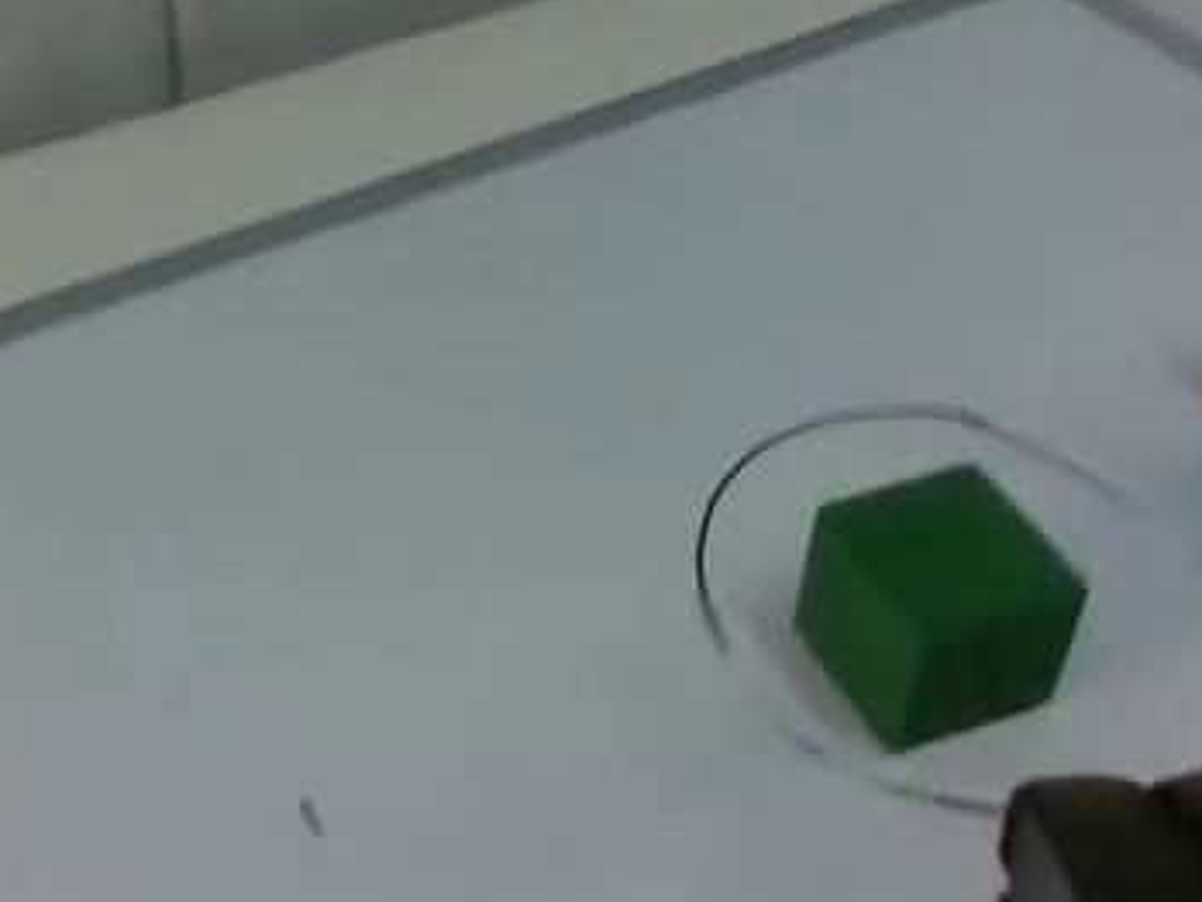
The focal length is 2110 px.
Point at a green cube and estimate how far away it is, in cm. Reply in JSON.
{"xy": [938, 607], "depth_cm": 53.6}
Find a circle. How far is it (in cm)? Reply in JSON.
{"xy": [1169, 690], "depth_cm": 57.5}
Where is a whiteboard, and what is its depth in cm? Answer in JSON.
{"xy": [273, 759], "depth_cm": 56.5}
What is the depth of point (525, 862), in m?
0.537
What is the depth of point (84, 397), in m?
0.681
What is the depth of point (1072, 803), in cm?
11.3
